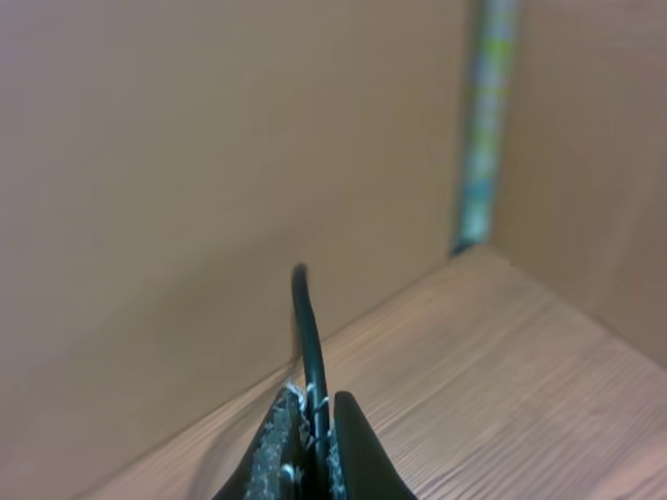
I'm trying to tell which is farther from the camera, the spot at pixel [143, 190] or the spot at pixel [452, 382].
the spot at pixel [452, 382]
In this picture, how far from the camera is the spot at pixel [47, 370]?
0.464m
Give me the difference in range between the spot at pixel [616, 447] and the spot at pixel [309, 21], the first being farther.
0.126m
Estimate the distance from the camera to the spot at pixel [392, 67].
0.494m
